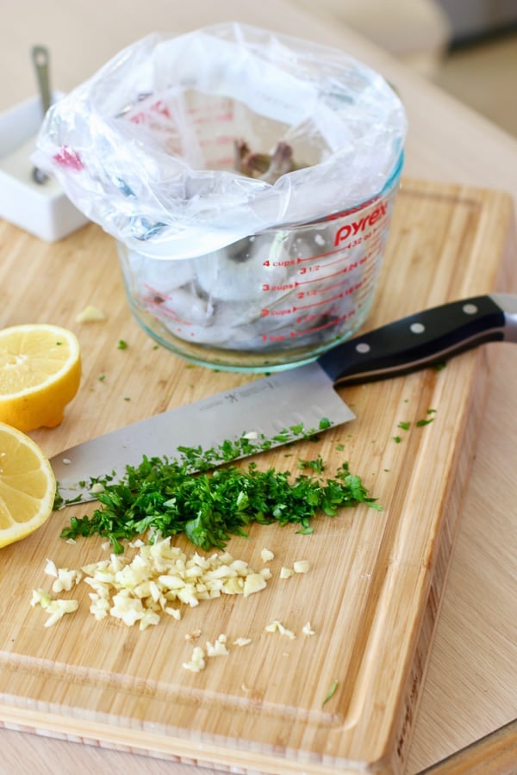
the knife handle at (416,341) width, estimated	2.9 centimetres.
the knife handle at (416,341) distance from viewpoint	79.3 centimetres.
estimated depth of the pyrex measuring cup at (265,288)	76.4 centimetres.
